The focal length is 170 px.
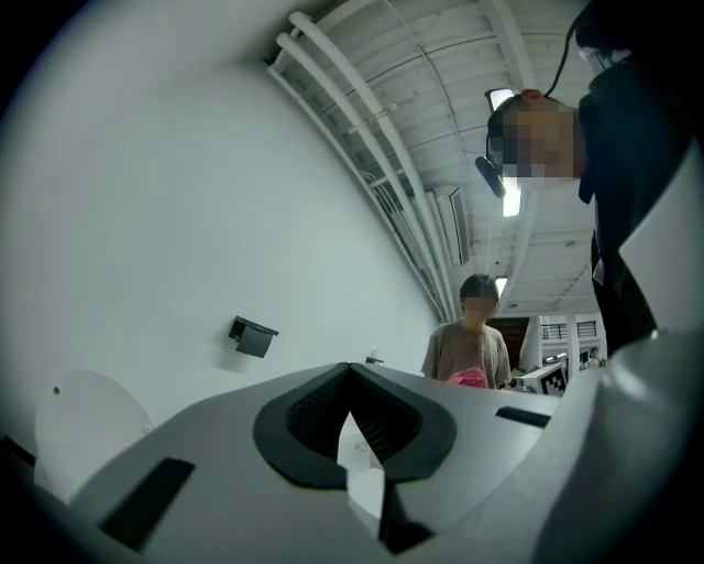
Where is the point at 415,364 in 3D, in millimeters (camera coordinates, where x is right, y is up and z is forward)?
(1082, -1348, 2510)

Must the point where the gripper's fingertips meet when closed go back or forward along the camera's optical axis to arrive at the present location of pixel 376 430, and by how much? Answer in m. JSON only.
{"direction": "back", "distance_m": 0.034}

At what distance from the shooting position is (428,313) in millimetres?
3390

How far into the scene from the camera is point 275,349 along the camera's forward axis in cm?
76.4

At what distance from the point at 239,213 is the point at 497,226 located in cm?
278.1

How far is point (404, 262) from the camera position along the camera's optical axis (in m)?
2.31

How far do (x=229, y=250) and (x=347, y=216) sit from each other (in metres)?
0.94

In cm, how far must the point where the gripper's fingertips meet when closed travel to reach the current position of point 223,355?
75.1

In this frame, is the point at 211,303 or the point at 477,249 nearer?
the point at 211,303

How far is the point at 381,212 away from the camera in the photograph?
166.3 centimetres

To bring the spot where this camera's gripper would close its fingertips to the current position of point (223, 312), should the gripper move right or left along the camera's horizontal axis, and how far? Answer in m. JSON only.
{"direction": "left", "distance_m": 0.536}

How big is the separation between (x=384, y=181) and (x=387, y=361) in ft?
6.07

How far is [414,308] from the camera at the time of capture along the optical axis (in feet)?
8.37

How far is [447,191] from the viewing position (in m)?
1.46

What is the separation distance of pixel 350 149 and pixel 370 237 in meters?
0.98

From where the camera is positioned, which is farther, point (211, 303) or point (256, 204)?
point (256, 204)

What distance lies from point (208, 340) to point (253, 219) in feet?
1.91

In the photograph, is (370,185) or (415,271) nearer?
(370,185)

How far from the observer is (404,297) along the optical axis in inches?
86.88

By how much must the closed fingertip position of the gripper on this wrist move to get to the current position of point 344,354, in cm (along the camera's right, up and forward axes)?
(-4.8, -47.0, 105.9)

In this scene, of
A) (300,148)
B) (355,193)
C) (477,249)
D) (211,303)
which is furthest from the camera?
(477,249)

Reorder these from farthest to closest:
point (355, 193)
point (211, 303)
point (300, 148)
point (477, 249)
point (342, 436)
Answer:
point (477, 249) > point (355, 193) > point (300, 148) > point (342, 436) > point (211, 303)

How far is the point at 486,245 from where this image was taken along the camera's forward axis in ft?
6.85

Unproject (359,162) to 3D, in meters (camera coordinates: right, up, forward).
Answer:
(0.095, 1.298, 1.555)

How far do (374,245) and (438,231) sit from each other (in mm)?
868

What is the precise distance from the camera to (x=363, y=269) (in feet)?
4.74

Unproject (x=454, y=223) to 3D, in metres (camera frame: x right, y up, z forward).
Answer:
(1.218, 0.702, 1.690)
